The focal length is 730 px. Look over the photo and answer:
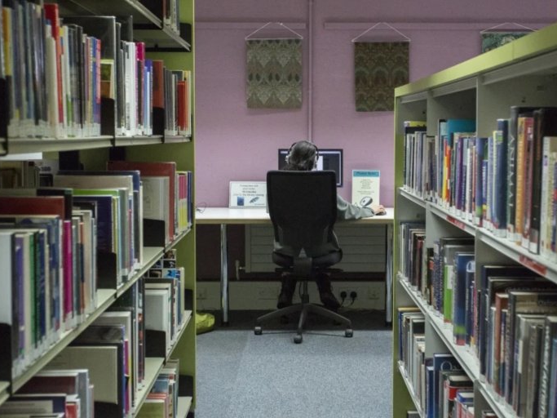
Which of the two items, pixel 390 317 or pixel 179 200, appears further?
pixel 390 317

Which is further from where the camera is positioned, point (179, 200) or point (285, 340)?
point (285, 340)

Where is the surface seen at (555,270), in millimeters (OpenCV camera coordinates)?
(474, 105, 1248)

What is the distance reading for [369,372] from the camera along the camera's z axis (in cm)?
386

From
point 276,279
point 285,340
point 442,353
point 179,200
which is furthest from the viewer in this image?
point 276,279

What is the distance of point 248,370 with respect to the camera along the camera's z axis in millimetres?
3905

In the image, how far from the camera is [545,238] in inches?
52.8

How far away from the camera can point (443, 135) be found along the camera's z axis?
90.7 inches

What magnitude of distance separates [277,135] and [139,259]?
312 centimetres

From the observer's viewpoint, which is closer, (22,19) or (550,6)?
(22,19)

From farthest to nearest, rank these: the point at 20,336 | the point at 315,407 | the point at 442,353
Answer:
the point at 315,407 → the point at 442,353 → the point at 20,336

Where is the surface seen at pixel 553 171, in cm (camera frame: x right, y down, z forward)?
(50, -7, 131)

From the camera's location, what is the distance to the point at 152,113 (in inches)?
96.0

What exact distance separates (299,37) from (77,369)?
379 centimetres

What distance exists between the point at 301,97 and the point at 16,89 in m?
4.02

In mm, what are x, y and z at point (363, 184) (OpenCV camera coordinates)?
(585, -166, 5054)

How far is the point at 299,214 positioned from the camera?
164 inches

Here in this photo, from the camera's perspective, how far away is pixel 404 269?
118 inches

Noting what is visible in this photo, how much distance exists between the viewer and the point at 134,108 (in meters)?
2.12

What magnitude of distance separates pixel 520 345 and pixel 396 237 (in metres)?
1.65

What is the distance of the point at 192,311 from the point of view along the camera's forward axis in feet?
10.3

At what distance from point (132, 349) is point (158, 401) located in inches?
20.7

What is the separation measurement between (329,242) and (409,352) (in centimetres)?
150
